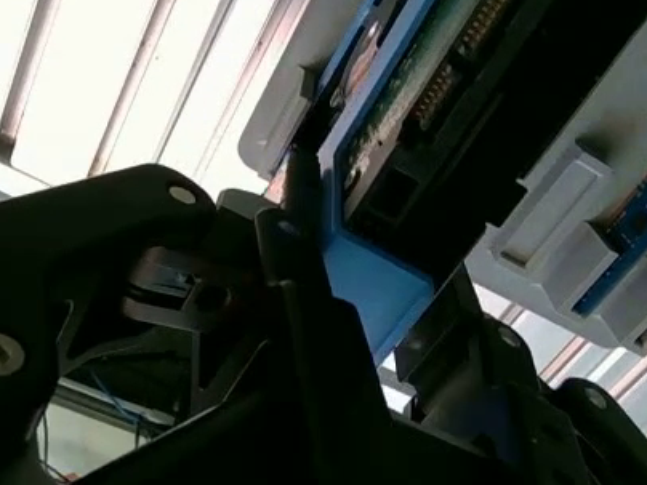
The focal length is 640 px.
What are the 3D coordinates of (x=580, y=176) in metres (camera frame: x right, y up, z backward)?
(0.103, 0.026, -0.256)

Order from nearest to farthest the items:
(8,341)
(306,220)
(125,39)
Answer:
(8,341) < (306,220) < (125,39)

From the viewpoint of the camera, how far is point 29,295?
7.4cm

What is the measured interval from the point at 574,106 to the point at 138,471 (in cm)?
8.2

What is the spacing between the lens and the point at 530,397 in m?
0.097

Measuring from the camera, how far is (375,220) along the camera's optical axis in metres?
0.112

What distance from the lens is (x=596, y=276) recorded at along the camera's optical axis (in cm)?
26.2

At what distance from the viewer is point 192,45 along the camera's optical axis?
0.249 m

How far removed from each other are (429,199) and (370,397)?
0.137 ft

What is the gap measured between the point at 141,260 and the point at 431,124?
5.2 cm

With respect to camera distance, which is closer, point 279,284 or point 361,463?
point 361,463

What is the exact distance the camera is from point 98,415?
126.2 centimetres

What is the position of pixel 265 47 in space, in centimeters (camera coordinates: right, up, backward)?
(-2.3, 7.6, -24.9)

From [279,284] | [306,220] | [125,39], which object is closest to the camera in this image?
[279,284]

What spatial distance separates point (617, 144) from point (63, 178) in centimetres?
23.3

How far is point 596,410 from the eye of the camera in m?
0.110

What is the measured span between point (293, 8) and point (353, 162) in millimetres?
137

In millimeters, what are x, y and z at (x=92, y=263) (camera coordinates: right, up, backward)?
(-32, -3, -88)

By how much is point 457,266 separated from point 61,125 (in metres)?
0.208

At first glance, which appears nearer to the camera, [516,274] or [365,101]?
[365,101]

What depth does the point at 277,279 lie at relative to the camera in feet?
0.313

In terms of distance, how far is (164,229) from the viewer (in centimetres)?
9.9

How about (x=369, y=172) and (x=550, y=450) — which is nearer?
(x=550, y=450)
